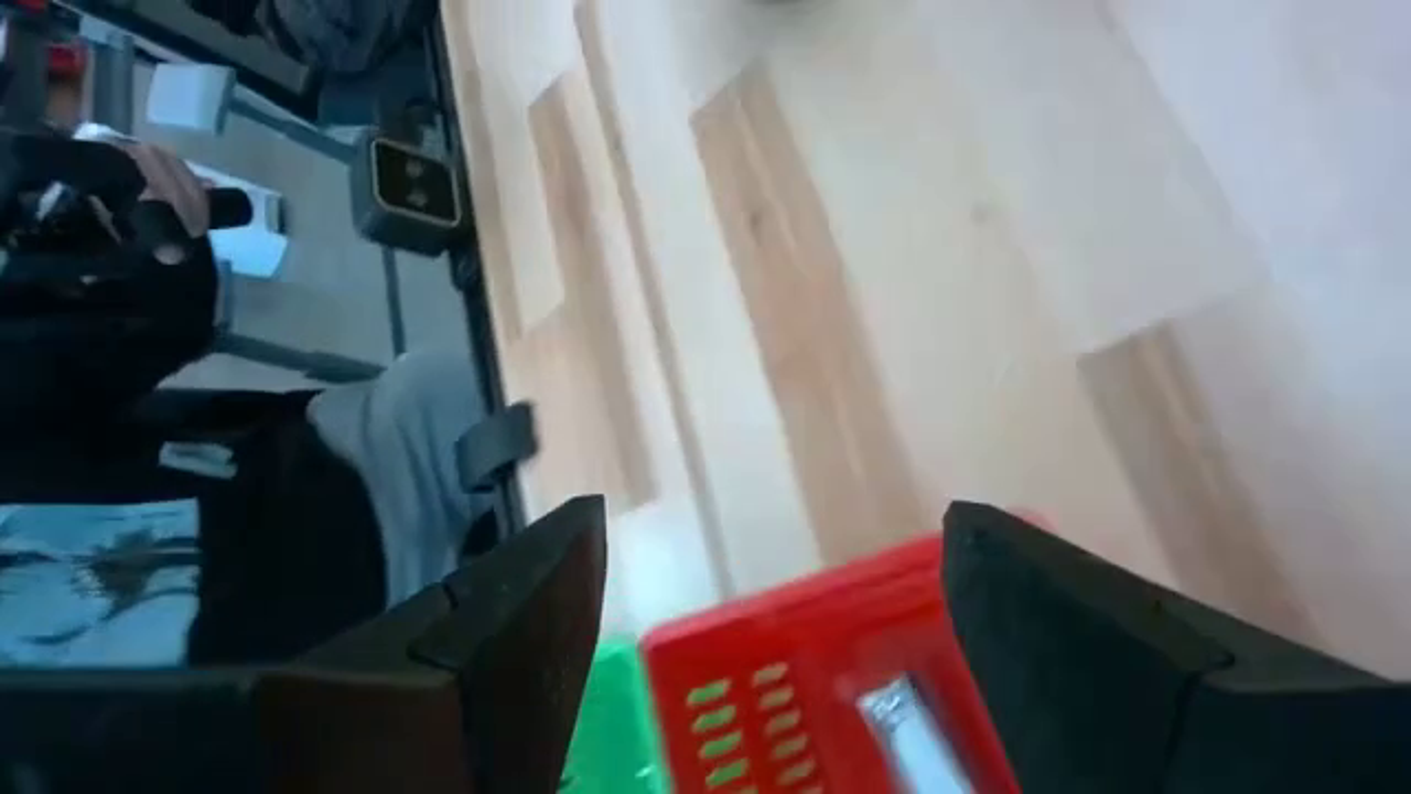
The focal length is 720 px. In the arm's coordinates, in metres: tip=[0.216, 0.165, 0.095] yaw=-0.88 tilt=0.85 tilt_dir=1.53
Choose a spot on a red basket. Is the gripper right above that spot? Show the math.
Red basket: pixel (766, 664)
Where the gripper would land: (1007, 522)
Error right in the image ≈ -0.069 m
Error up in the image ≈ -0.043 m
Image right, in the arm's axes = (cos(yaw), sin(yaw)) = (cos(-0.88), sin(-0.88)) = (0.637, -0.771)
Image up, in the arm's axes = (-sin(yaw), cos(yaw)) = (0.771, 0.637)
Move = error right × image right + error up × image up = -0.069 × (0.637, -0.771) + (-0.043) × (0.771, 0.637) = (-0.077, 0.026) m
New position = tip + move = (0.216, 0.165) + (-0.077, 0.026) = (0.139, 0.191) m
Distance to move = √((-0.077)² + 0.026²) = 0.081 m
Lined up (within 0.02 m)? 0.081 ≥ 0.02, so no
